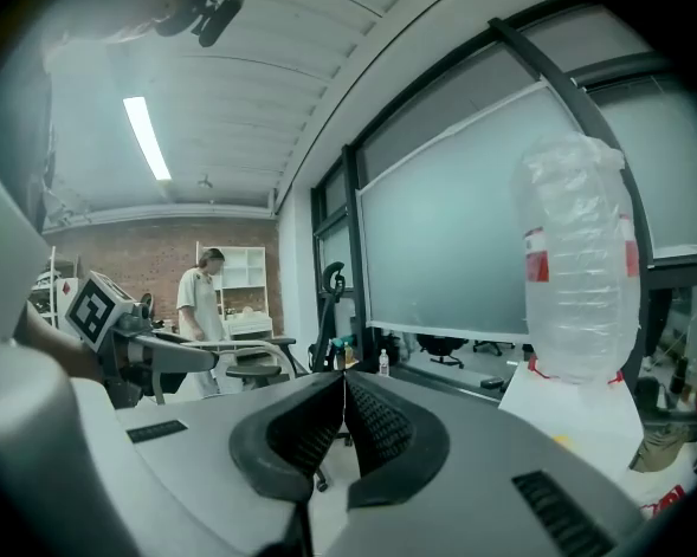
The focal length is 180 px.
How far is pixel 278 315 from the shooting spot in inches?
120.01

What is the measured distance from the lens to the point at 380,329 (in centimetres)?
157.8

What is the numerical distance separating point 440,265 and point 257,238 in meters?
3.015

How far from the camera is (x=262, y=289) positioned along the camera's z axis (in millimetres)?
2912

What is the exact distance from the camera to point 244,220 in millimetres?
2882

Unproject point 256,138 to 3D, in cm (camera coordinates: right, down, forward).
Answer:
(-105.2, -162.3, 162.5)

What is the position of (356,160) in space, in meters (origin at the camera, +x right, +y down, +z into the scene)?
(0.090, -1.234, 1.675)

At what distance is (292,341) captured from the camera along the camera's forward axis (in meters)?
1.221

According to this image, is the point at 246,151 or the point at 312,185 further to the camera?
the point at 312,185

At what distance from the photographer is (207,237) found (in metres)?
2.543

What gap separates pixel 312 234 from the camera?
2.405 metres

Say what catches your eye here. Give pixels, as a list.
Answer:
- person (199, 306)

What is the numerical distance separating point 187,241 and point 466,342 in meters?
3.851

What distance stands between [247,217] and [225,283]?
3.973ft

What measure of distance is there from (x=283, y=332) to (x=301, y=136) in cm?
303.8

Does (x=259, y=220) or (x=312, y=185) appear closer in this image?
(x=312, y=185)

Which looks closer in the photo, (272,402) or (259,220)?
(272,402)

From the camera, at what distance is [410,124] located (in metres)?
1.083
